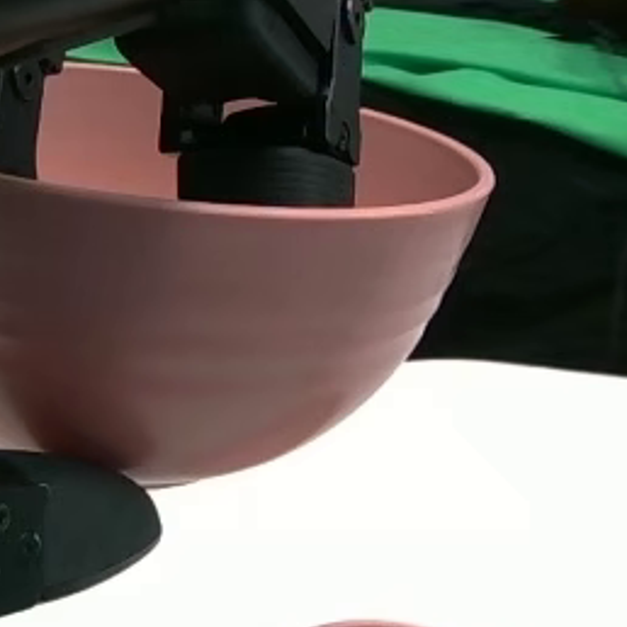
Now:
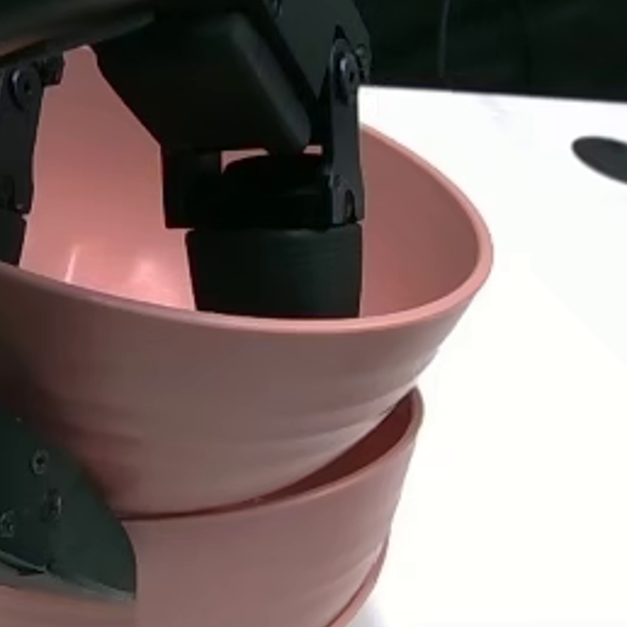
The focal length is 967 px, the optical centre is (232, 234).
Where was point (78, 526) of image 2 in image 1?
on the gripper
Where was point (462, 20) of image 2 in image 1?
out of view
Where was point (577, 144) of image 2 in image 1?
out of view
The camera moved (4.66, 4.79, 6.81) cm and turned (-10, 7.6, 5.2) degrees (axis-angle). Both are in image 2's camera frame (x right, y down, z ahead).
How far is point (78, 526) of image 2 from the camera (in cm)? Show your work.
In image 1: it moves with the camera, so can't triangulate
Depth ≈ 12.3 cm
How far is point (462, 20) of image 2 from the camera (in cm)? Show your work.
In image 1: out of view, so can't triangulate
Depth ≈ 89.9 cm
